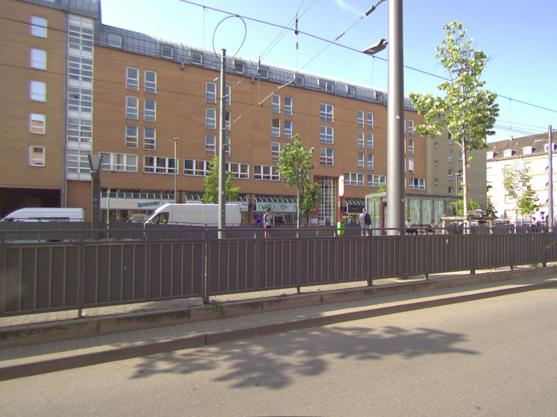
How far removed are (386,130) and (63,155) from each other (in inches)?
1304

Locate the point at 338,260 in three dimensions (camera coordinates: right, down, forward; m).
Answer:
(0.98, 0.81, 5.56)

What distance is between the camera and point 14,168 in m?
30.1

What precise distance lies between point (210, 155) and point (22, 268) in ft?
113

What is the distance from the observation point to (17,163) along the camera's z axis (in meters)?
30.2

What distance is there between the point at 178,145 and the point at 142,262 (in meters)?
33.6

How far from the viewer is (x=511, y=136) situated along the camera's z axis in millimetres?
77732

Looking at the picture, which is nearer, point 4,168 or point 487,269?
point 487,269

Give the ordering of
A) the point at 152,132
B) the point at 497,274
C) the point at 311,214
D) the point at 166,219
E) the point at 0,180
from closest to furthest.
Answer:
the point at 497,274
the point at 166,219
the point at 0,180
the point at 152,132
the point at 311,214

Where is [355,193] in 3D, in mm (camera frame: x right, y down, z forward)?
(10406, -1949, 45605)

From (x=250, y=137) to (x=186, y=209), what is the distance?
73.5 ft

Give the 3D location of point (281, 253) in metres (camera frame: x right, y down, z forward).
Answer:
(0.04, 0.65, 5.07)

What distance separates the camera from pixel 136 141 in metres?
34.3

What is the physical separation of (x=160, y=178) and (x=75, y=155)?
7.52 meters

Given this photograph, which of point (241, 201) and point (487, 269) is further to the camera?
point (241, 201)

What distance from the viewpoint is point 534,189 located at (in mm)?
68781

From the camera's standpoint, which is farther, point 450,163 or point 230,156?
point 450,163

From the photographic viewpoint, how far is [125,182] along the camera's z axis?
33685 mm

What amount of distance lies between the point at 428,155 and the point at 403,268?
5002cm

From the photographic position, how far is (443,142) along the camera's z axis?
52.4 m

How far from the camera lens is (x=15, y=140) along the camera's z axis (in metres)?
30.2

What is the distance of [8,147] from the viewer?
98.2 ft

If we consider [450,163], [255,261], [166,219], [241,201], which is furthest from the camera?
[450,163]
